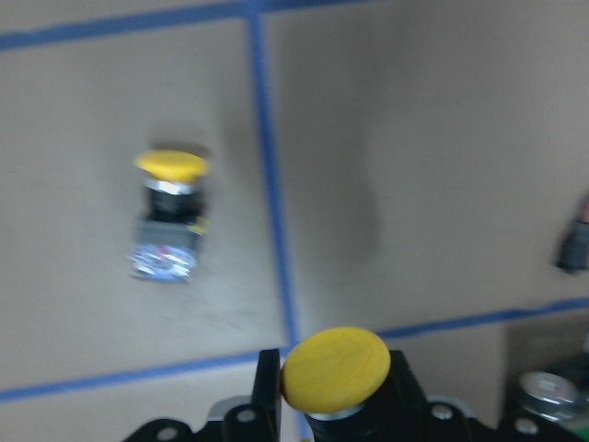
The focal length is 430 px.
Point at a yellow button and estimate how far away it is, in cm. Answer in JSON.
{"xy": [336, 368], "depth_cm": 13.6}
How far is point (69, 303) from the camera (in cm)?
28.3
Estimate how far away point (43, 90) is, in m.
0.244
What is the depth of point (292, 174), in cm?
26.7
